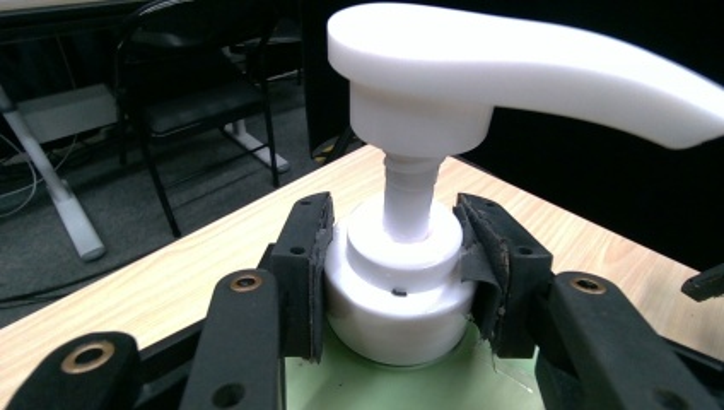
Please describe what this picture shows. A black two-fingered gripper holds the white collar of a pump dispenser on a light wooden table, with a black folding chair on a grey carpet in the background.
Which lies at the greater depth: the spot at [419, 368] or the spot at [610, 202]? the spot at [610, 202]
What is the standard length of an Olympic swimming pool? 50 metres
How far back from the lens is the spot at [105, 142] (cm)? roughly 180.7 cm
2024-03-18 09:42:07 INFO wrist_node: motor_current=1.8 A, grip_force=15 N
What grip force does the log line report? The log line reports a grip force of 15 N.
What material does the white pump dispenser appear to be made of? Plastic
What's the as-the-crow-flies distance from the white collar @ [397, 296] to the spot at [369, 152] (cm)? roughly 49.0 cm
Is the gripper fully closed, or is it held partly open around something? Partly open, around an object
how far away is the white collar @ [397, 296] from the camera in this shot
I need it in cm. roughly 8.3 cm
